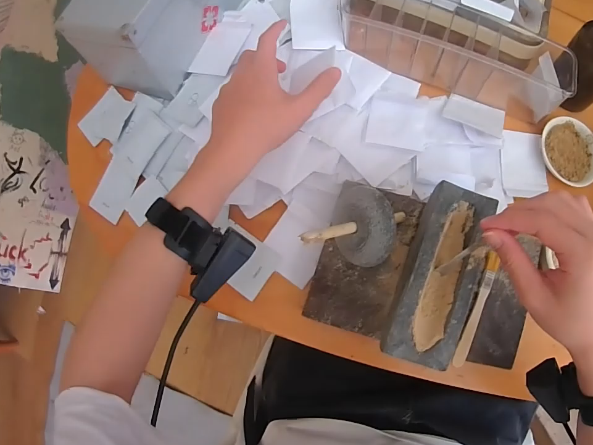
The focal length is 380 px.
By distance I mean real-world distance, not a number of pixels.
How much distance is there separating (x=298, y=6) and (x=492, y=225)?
369 millimetres

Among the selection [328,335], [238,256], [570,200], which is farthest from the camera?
[328,335]

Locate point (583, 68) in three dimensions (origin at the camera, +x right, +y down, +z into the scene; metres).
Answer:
(0.327, -0.179, 0.319)

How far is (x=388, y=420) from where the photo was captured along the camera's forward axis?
0.413 meters

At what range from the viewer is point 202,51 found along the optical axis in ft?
1.492

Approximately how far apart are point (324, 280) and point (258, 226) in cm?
10.3

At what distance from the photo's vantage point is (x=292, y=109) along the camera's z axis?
1.040 ft

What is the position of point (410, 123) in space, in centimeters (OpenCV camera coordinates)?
(12.5, -11.0, 39.9)

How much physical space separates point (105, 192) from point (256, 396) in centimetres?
36.1

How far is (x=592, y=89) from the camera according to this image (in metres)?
0.338

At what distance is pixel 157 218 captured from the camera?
280mm

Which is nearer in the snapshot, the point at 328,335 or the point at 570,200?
the point at 570,200

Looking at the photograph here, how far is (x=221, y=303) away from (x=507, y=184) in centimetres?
35.4

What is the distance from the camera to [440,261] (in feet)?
1.066

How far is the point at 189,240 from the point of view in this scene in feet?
0.939

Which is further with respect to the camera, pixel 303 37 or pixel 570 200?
pixel 303 37

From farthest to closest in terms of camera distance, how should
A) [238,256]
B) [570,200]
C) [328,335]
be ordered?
[328,335] > [238,256] > [570,200]

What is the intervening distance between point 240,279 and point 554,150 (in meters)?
0.402

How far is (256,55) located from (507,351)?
381 mm

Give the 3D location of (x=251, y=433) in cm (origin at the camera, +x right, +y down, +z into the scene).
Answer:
(-7.5, 30.4, 48.7)

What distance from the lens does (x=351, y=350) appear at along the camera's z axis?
389mm

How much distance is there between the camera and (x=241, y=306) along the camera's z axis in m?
0.408
